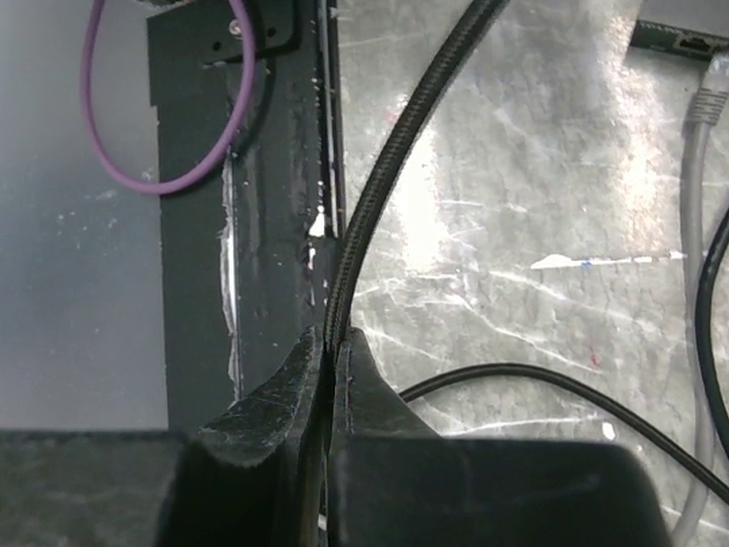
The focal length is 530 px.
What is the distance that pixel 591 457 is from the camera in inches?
1.31

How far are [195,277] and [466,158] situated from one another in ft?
0.610

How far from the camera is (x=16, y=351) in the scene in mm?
395

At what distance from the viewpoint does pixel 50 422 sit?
380 millimetres

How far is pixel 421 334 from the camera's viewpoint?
298 millimetres

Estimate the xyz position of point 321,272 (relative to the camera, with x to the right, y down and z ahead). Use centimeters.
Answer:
(-2.6, -0.1, 31.9)

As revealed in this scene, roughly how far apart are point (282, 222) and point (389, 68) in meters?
0.112

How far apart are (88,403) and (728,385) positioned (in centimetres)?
38.7

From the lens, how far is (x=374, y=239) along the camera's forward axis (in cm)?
31.1

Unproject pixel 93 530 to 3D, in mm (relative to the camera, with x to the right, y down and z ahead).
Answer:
(-16, 15, 30)

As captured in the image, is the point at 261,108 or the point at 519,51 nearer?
the point at 519,51

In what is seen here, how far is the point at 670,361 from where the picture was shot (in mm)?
258

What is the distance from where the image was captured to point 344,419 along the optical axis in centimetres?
8.3

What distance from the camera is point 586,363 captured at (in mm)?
270

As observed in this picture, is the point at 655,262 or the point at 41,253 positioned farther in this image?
the point at 41,253

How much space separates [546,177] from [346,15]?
159 millimetres

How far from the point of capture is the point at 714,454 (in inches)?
9.80

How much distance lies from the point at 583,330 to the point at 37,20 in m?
0.455

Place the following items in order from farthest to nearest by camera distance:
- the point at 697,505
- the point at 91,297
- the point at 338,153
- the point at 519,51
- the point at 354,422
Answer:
1. the point at 91,297
2. the point at 338,153
3. the point at 519,51
4. the point at 697,505
5. the point at 354,422

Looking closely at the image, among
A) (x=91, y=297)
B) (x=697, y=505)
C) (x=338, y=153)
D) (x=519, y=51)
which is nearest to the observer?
(x=697, y=505)

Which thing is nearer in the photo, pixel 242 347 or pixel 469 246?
pixel 469 246

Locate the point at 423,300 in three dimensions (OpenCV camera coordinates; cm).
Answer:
(3.3, 1.5, 29.9)

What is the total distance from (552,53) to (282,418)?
271 mm
